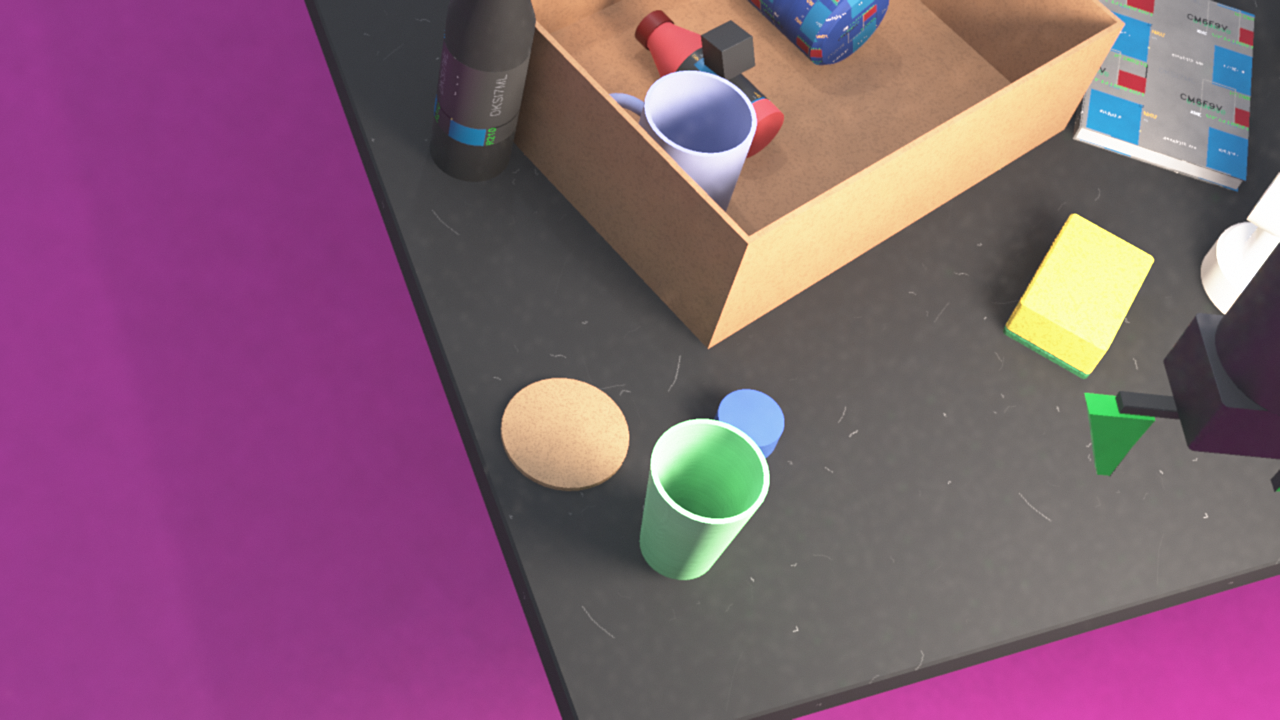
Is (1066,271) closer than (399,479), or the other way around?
(1066,271)

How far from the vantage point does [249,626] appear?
170.3cm

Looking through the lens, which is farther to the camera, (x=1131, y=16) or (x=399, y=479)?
(x=399, y=479)

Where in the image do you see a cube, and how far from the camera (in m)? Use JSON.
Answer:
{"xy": [728, 50], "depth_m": 1.256}

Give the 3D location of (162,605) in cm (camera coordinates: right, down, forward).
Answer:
(-47.6, 24.4, 169.8)

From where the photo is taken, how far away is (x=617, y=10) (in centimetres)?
137.0

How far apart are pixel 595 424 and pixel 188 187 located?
1.02 m

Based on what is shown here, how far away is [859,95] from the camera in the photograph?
4.487ft

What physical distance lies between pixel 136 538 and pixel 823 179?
0.84 meters

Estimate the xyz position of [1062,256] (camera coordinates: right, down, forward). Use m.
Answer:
(0.312, -0.076, 1.259)

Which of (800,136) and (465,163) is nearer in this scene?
(465,163)

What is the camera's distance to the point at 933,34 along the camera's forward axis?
4.676 ft

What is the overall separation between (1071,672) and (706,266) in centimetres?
91.1

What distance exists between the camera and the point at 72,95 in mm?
2041

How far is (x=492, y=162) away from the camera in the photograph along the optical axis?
48.59 inches

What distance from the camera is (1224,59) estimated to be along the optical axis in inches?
57.45

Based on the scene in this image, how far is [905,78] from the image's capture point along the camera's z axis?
138.9 cm

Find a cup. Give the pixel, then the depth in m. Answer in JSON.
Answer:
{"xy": [704, 487], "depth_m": 1.093}

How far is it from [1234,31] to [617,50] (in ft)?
1.82
